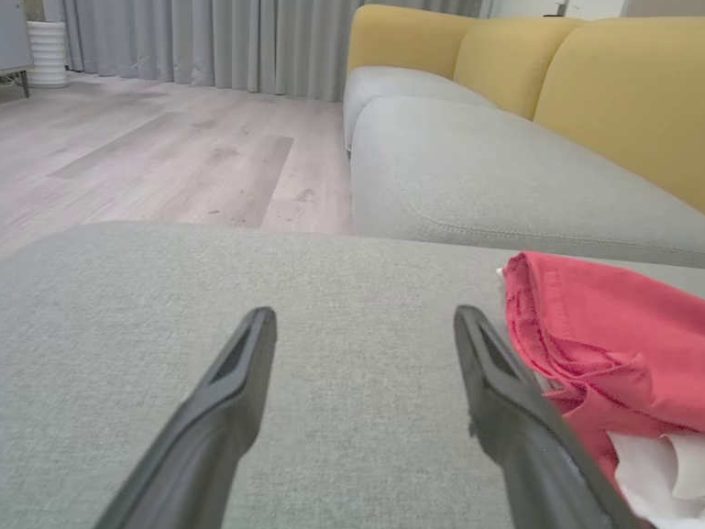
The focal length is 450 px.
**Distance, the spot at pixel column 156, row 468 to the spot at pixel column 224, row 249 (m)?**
Looks like 0.323 m.

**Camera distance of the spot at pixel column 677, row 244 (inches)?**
24.4 in.

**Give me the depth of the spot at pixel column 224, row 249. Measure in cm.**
That's 37.5 cm.

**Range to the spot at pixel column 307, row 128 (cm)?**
Close to 254.8 cm.

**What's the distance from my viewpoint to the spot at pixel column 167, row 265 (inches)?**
13.4 in, roughly.

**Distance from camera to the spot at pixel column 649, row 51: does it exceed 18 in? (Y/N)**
Y

